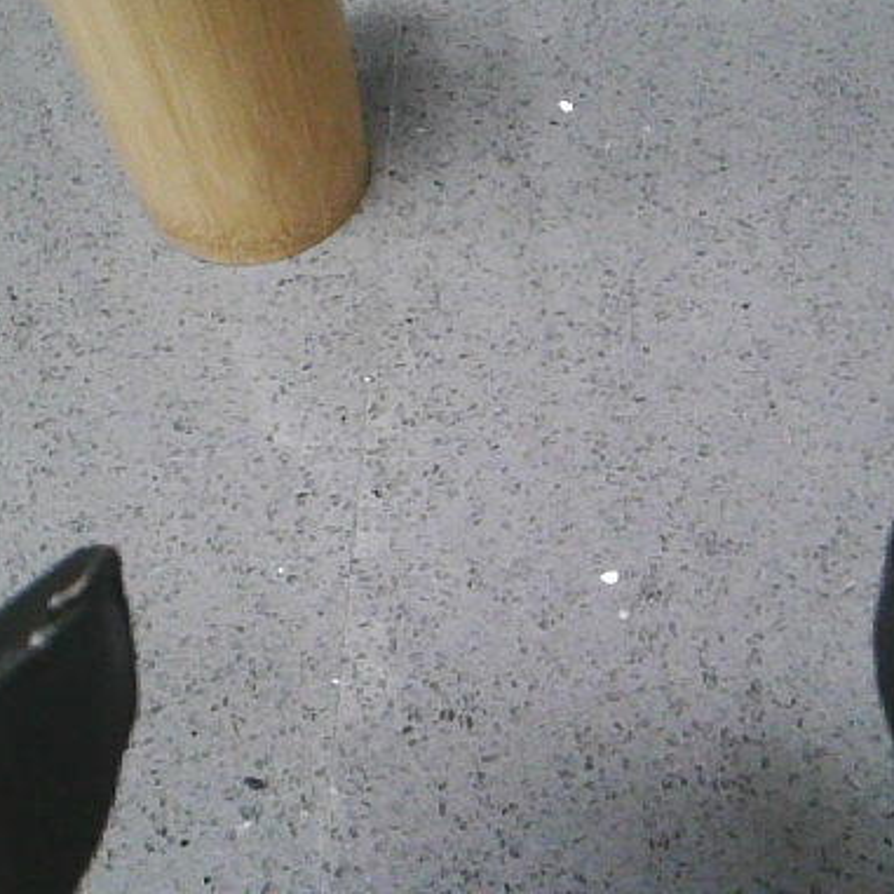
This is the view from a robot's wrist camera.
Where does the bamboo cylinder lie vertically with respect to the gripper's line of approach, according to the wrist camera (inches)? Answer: up by 1.3
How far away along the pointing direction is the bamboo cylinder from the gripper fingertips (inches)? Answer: 8.1
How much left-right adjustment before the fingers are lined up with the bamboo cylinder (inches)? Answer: left by 3.1
